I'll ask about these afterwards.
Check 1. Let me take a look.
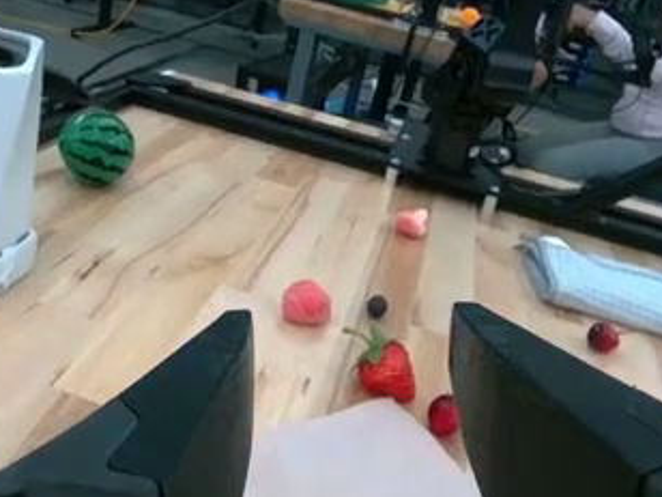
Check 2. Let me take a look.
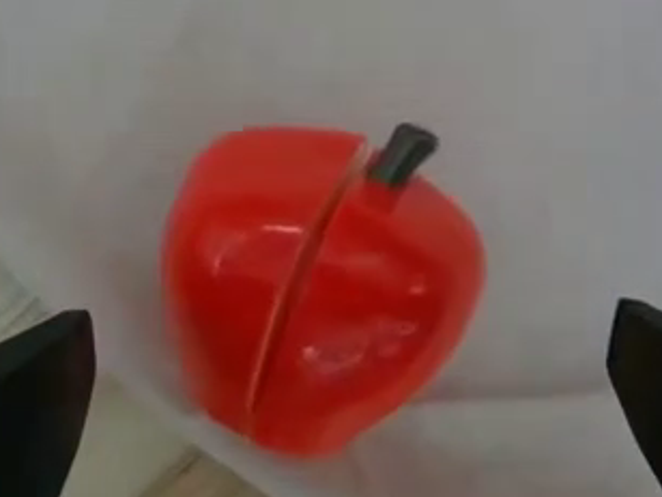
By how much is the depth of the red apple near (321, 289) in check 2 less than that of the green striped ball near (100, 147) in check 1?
0.443 m.

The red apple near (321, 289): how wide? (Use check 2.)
Around 0.057 m.

